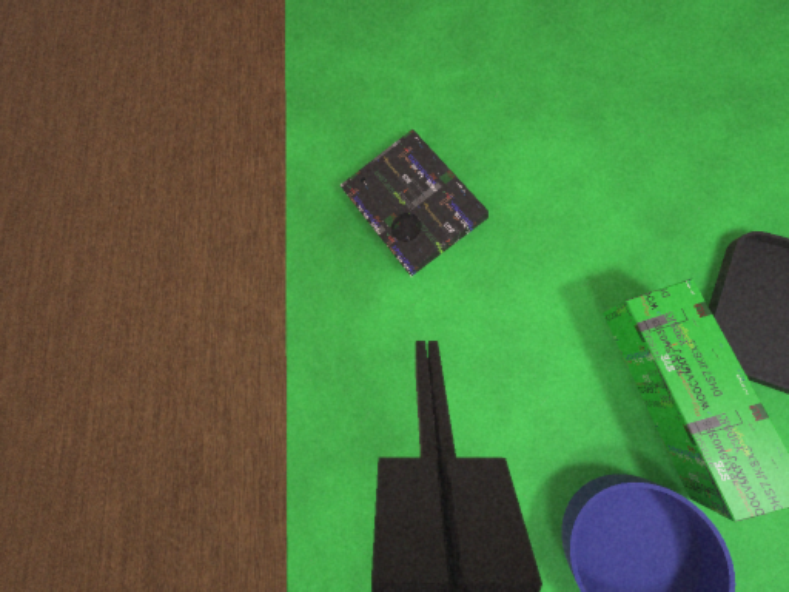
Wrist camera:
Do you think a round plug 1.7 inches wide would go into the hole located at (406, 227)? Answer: No.
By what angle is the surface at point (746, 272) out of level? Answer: 0°.
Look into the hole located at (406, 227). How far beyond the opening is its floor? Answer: 0.4 inches.
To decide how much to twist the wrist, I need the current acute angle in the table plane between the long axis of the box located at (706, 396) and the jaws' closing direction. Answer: 73°.
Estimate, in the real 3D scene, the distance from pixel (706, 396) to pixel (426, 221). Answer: 10.0 inches.
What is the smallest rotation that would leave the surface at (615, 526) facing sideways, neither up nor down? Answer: 90°.
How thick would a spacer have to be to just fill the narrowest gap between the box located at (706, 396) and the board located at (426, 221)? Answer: 5.3 inches.
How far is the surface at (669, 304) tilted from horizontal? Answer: 0°.
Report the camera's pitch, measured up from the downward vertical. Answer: 17°.
